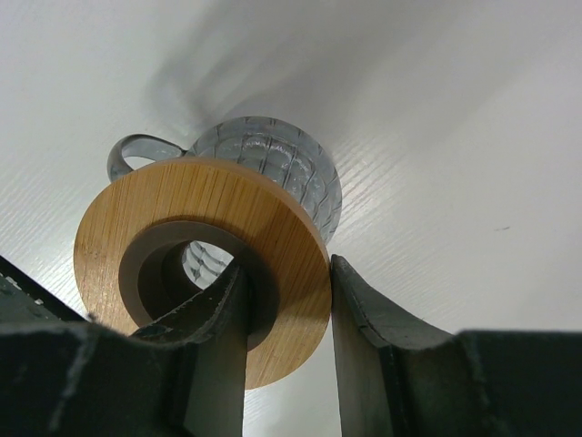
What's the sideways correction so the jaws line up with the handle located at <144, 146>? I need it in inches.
left 3.5 inches
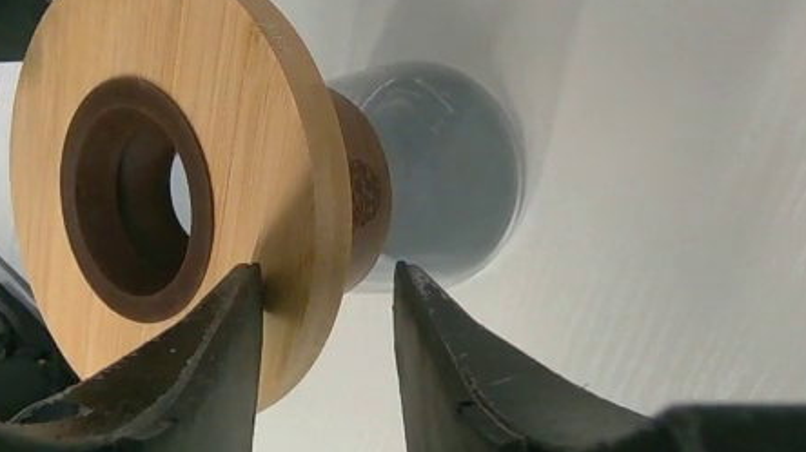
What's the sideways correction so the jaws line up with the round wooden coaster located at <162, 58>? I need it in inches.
left 1.5 inches
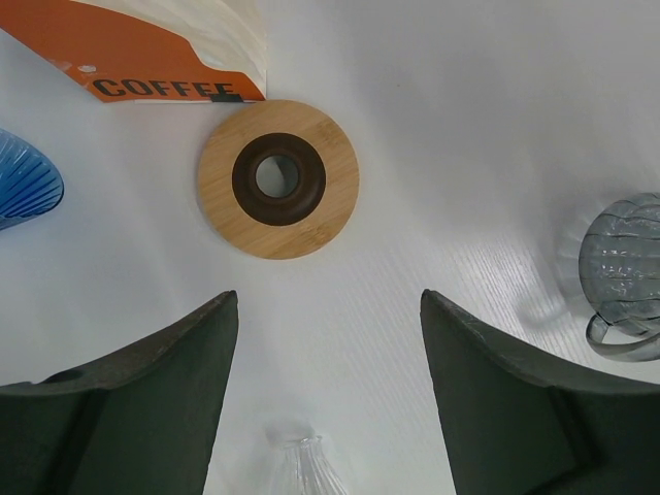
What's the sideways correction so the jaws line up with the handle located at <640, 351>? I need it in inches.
right 7.3 inches
